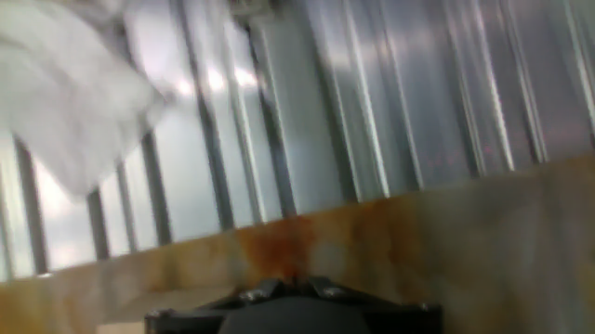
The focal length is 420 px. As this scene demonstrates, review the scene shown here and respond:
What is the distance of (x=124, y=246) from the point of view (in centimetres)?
26.6

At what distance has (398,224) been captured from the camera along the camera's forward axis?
0.265m

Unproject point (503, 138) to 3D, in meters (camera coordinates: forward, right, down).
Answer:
(0.270, 0.130, -0.016)

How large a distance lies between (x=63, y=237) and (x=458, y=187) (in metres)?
0.252

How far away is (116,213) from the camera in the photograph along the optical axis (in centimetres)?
26.8

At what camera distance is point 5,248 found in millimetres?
267

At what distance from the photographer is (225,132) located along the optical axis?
27.2 cm

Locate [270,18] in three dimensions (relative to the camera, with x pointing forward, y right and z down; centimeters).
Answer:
(27.8, -2.0, -9.6)

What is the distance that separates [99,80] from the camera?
26.3 cm

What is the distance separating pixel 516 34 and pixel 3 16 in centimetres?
32.6

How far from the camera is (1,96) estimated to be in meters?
0.266

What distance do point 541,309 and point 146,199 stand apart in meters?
0.256

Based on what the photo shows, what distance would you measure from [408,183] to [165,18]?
192mm

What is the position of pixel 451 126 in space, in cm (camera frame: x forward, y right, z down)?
(27.1, 9.7, -2.4)

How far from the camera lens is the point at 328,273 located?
26.3cm

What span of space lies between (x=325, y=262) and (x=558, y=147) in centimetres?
16.5

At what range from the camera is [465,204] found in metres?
0.266

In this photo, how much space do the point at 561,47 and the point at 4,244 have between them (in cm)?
38.0
